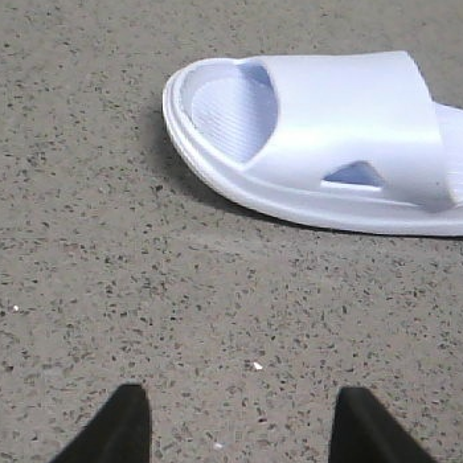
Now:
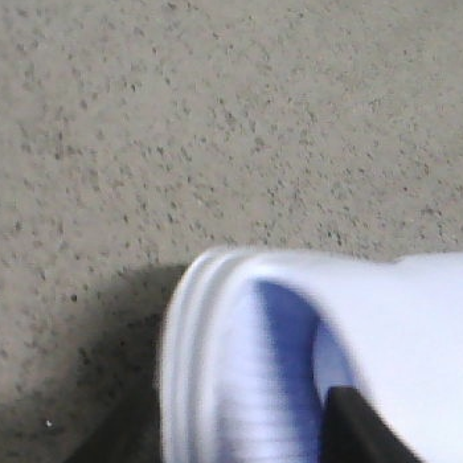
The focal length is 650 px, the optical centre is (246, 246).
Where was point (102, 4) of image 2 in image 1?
[279, 8]
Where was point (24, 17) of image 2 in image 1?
[235, 11]
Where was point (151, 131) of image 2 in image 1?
hidden
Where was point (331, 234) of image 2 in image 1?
hidden
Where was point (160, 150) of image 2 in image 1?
hidden
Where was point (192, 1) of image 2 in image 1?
[339, 10]
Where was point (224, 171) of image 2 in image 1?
hidden
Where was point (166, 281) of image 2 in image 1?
hidden
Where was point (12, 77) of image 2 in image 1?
[225, 34]
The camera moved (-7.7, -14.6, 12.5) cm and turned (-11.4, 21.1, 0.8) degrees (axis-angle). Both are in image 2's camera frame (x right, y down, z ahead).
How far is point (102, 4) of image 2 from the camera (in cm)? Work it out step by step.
Same point in image 1: (279, 8)
Lens distortion: small
Corrected for the turn = (279, 8) rotated by (11.4, -21.1, -0.8) degrees = (17, -171)
Shift in y = -171 - 4 = -175 px
Pixels from centre = -171 - 246 = -417 px
Depth = (focal length × move down - pixels from centre × move ahead) / shift = (650 × (-14.6) - (-417) × 12.5) / (-175) = (-9490 - (-5212.5)) / (-175) = -4277.5 / (-175) = 24.4 cm
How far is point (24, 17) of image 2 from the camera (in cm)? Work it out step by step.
Same point in image 1: (235, 11)
Lens distortion: small
Corrected for the turn = (235, 11) rotated by (11.4, -21.1, -0.8) degrees = (-39, -177)
Shift in y = -177 - 17 = -194 px
Pixels from centre = -177 - 246 = -423 px
Depth = (focal length × move down - pixels from centre × move ahead) / shift = (650 × (-14.6) - (-423) × 12.5) / (-194) = (-9490 - (-5287.5)) / (-194) = -4202.5 / (-194) = 21.7 cm
